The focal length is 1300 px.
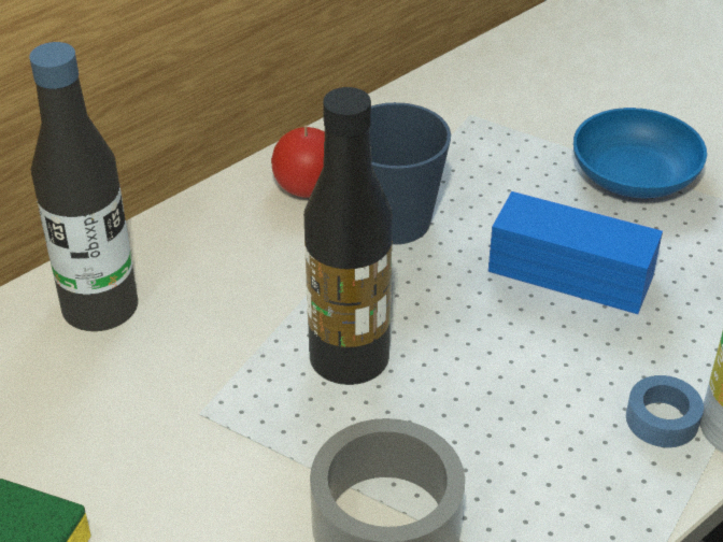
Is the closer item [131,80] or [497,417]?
[497,417]

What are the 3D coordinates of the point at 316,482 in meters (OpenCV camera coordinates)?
(-0.028, 0.134, 0.826)

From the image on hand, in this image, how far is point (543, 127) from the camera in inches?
46.63

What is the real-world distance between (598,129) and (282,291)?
328mm

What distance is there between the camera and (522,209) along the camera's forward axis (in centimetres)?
102.4

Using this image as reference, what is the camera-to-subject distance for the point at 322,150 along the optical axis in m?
1.077

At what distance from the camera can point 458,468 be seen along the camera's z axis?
0.835 metres

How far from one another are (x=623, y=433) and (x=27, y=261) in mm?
625

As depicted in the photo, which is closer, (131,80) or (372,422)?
(372,422)

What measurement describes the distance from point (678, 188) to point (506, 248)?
0.553 feet

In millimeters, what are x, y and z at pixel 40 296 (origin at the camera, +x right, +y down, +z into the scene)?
(-253, 20, 1022)

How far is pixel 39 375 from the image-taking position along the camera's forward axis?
96.0 centimetres

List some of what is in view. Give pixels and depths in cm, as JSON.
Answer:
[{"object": "block", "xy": [573, 252], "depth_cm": 99.2}, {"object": "cup", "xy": [406, 146], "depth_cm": 107.6}]

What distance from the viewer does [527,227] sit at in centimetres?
100.8

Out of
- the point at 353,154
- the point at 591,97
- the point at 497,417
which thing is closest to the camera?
the point at 353,154

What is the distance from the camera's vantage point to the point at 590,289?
100.9 cm

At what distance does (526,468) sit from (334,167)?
0.812 feet

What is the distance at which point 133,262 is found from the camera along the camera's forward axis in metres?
1.051
